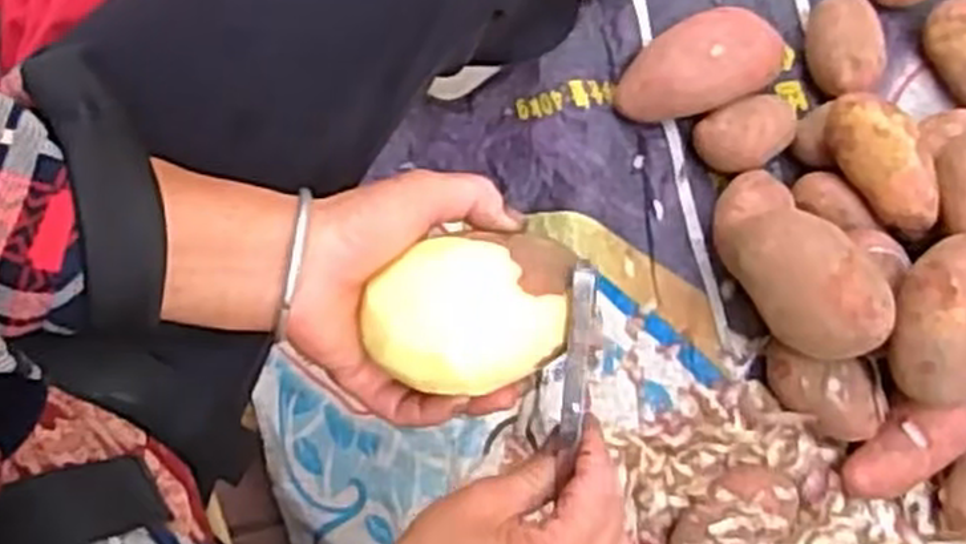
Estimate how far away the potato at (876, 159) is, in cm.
79.1
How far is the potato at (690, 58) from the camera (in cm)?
85.0
